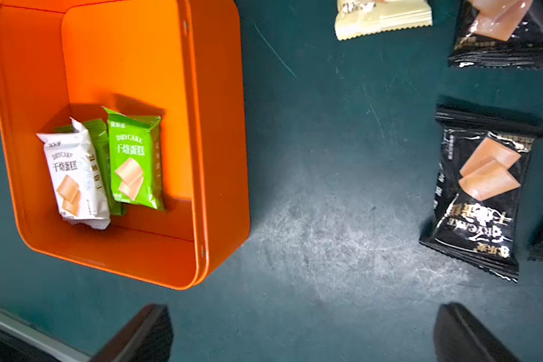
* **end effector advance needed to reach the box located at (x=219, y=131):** 5.6 inches
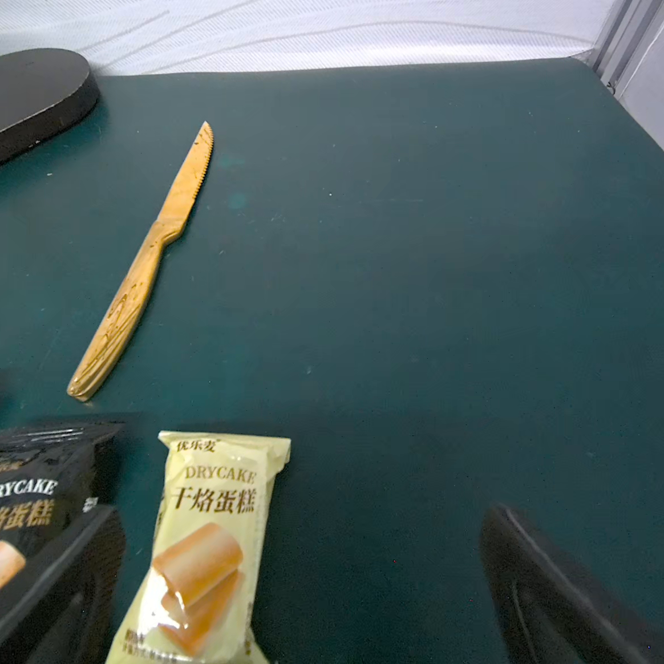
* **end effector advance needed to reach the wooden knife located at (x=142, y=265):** 6.1 inches
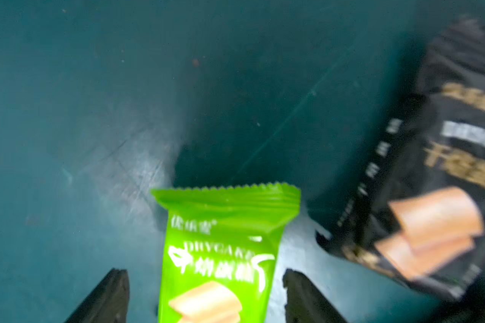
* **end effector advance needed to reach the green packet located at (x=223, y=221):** 0.3 inches
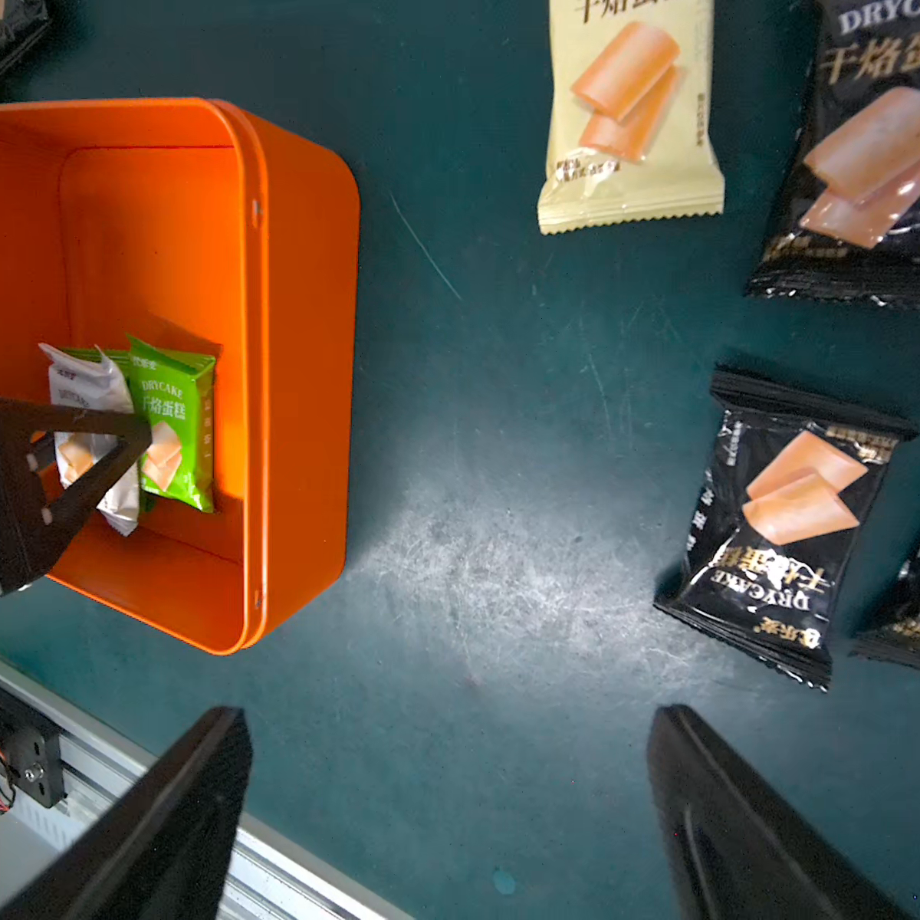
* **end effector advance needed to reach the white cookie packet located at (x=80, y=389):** 6.6 inches
